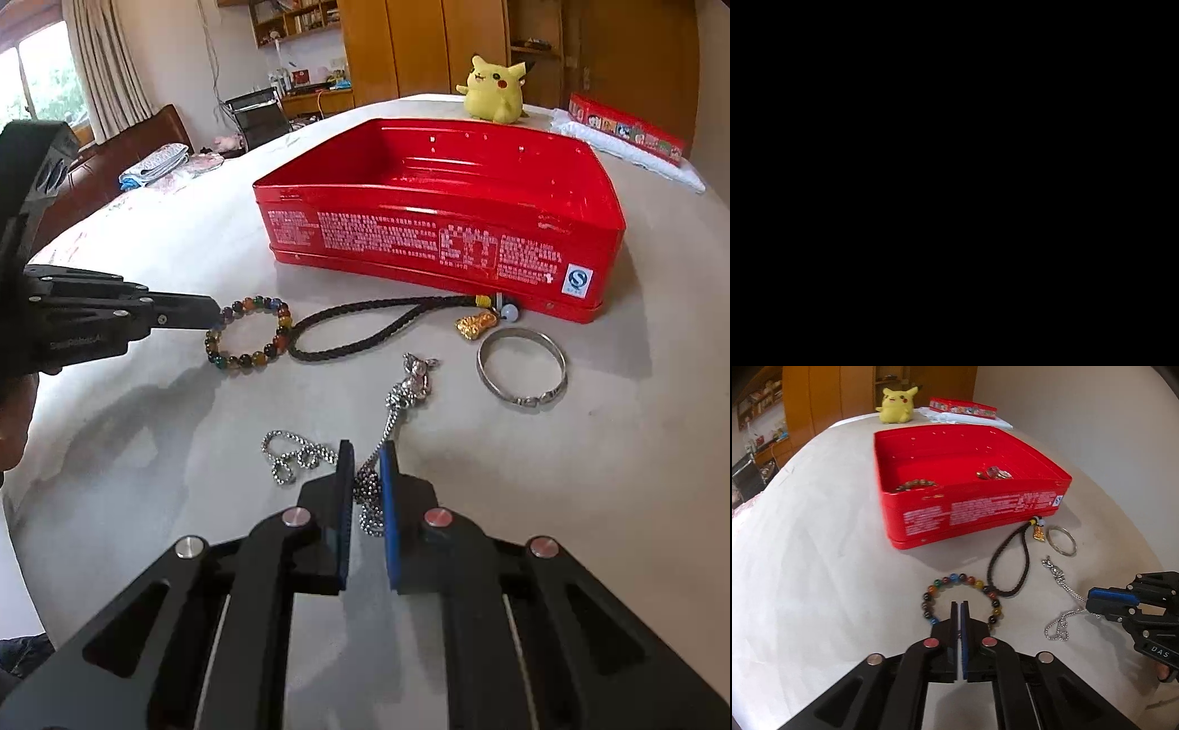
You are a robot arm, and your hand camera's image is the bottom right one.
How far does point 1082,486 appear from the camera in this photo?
0.362 m

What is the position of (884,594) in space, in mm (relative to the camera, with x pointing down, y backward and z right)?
(39, -146, -62)

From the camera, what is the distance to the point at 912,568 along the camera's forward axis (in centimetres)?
16.5

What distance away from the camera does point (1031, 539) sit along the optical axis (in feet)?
0.682

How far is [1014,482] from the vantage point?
16.8cm

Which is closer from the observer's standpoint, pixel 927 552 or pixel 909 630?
pixel 909 630

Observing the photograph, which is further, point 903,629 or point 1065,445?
point 1065,445

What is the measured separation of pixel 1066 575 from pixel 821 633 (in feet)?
0.838

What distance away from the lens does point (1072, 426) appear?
84.2 centimetres

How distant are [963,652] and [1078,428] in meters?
1.385

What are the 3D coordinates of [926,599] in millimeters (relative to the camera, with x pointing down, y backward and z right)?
(42, -145, -24)

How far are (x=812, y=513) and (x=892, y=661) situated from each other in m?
0.246

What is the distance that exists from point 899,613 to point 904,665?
3.26 inches

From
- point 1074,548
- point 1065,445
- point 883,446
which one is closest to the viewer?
point 1074,548

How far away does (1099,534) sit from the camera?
0.242m

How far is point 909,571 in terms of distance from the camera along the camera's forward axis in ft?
0.536

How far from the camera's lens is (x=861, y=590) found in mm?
144

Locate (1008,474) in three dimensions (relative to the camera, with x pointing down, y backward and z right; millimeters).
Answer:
(-124, -280, 88)

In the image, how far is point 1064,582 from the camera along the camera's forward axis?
17.2cm

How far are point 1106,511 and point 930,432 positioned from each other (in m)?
0.414

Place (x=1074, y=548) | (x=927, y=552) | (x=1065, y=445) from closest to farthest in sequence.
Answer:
(x=927, y=552), (x=1074, y=548), (x=1065, y=445)

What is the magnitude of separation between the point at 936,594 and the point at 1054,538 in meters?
0.169
